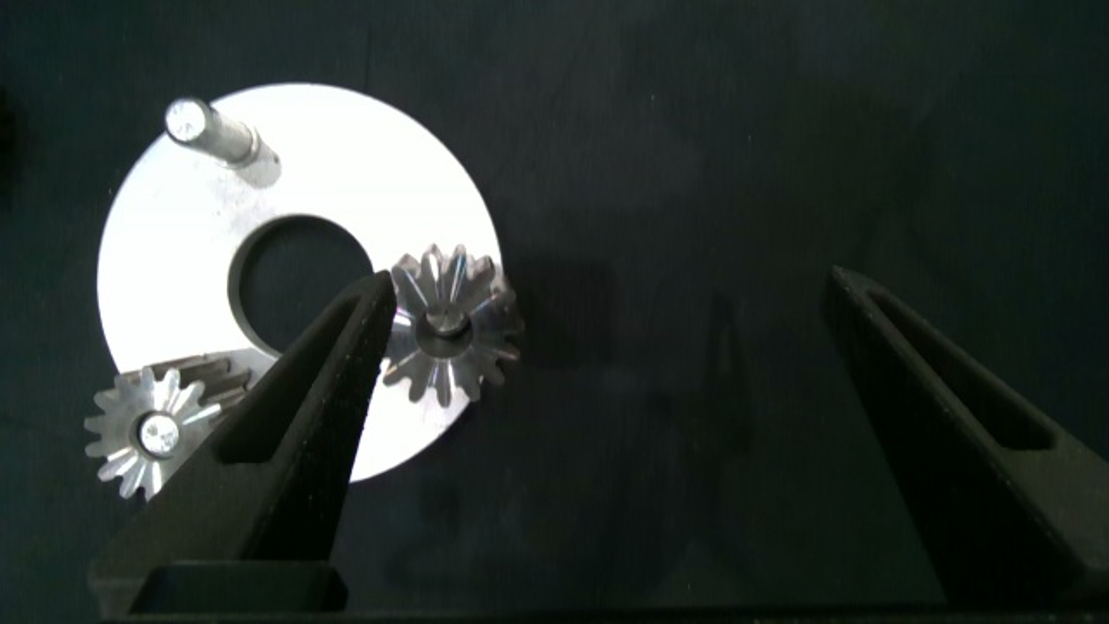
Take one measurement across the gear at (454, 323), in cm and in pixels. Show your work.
Actual span ≈ 4.6 cm
Endpoints: (448, 403), (461, 246)
Span in the image = √((461 - 448)² + (403 - 246)²) = 158 px
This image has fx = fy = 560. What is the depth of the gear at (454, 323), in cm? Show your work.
Depth = focal length · actual span / span in the image = 560 · 4.6 / 158 = 16.3 cm
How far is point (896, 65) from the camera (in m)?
0.202
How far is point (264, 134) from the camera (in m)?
0.191
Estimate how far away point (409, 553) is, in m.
0.207
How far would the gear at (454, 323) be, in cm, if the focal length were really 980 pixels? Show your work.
Depth = focal length · actual span / span in the image = 980 · 4.6 / 158 = 28.5 cm
